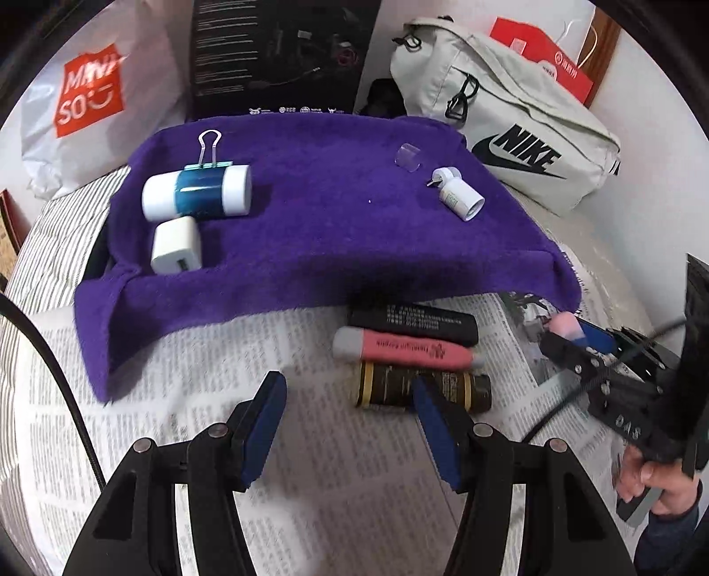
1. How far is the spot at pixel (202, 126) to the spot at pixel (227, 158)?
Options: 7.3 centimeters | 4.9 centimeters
4.9 centimeters
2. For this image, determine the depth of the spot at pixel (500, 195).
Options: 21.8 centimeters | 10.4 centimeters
21.8 centimeters
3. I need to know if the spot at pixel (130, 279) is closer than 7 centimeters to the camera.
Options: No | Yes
No
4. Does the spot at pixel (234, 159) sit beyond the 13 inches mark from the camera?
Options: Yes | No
No
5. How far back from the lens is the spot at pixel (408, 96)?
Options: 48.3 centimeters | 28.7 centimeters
28.7 centimeters
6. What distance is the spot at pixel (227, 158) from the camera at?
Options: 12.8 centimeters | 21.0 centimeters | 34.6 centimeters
21.0 centimeters
